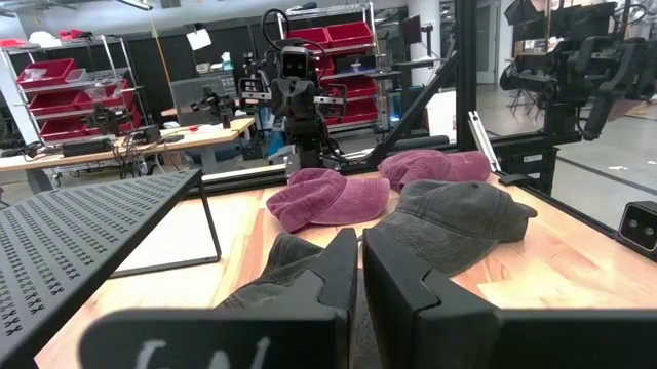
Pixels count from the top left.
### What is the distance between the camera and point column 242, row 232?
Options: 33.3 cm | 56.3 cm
56.3 cm

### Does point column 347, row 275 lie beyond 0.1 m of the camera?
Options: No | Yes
No

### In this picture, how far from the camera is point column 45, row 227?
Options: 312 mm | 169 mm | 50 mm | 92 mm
312 mm

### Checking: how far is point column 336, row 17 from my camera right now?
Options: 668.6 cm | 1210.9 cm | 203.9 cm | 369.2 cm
369.2 cm

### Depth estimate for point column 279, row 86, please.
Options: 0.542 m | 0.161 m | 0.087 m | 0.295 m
0.542 m

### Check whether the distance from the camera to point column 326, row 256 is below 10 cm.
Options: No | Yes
Yes

